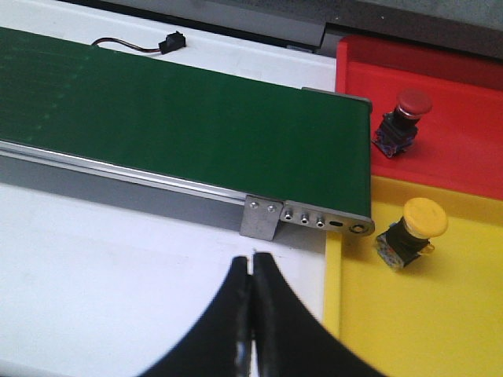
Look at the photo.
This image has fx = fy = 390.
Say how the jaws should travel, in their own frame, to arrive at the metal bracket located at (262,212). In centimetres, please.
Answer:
Move the gripper 0.8 centimeters right, 7.8 centimeters down and 21.6 centimeters forward.
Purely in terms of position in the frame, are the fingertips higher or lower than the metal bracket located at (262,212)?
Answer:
In the frame, the fingertips appear lower than the metal bracket located at (262,212).
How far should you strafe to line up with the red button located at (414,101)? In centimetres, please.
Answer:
Roughly 17.1 centimeters right.
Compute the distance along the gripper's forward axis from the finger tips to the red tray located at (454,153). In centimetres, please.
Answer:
36.5 centimeters ahead.
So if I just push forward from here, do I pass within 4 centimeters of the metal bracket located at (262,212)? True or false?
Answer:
false
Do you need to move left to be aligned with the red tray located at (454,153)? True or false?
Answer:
false
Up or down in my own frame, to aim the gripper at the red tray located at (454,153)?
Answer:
In the tool frame, pointing straight at the red tray located at (454,153) requires the gripper to move down.
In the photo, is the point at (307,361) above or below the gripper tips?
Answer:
The point at (307,361) appears below the gripper tips in the photo.
